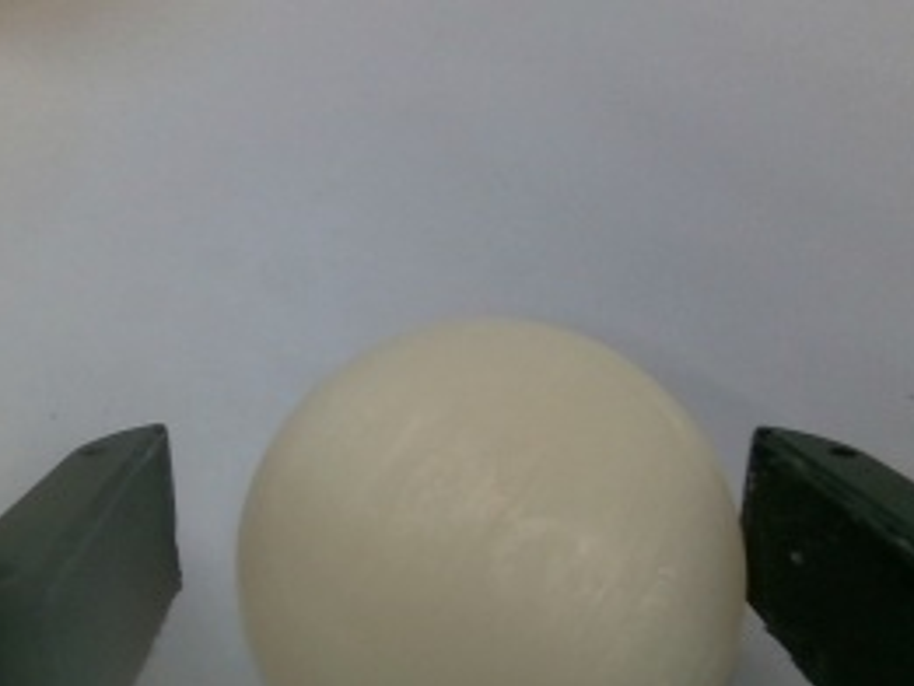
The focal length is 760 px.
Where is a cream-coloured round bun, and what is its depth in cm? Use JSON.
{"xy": [492, 544], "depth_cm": 9.1}
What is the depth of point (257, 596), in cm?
9.7
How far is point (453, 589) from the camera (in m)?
0.090
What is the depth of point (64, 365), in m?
0.149
